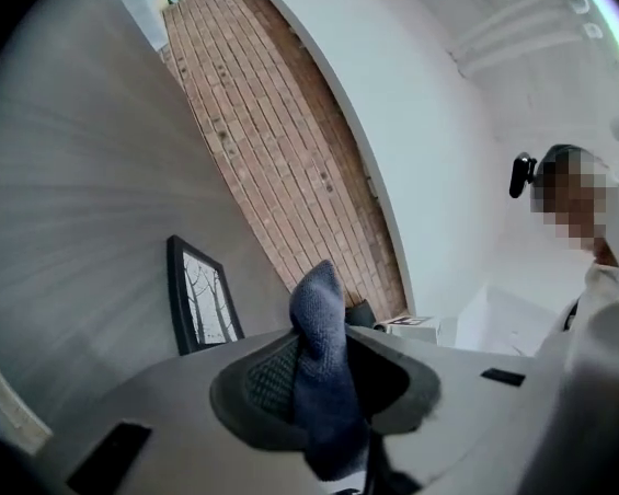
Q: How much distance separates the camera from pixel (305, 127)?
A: 715 mm
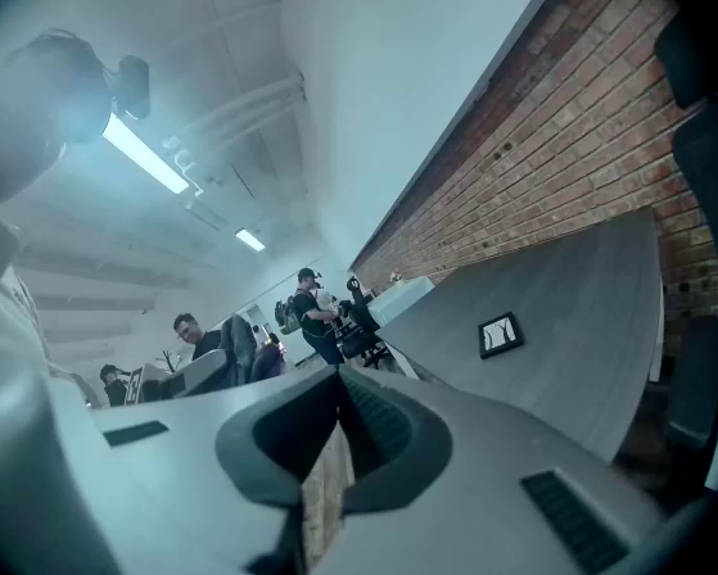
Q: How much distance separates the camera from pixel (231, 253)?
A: 3858 mm
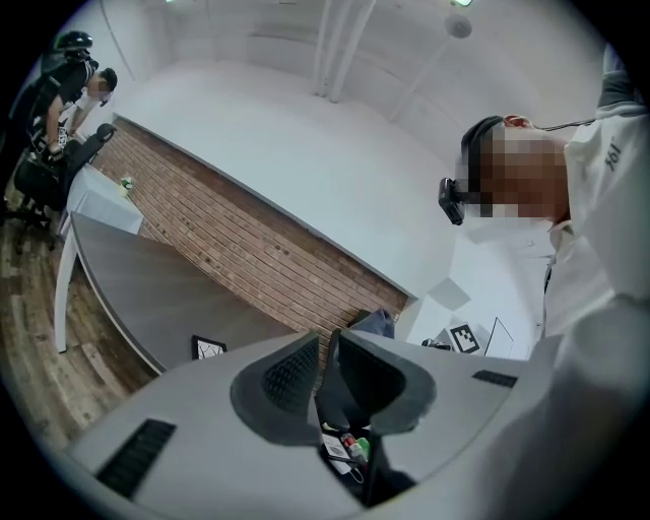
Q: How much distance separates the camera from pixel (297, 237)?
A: 1106 mm
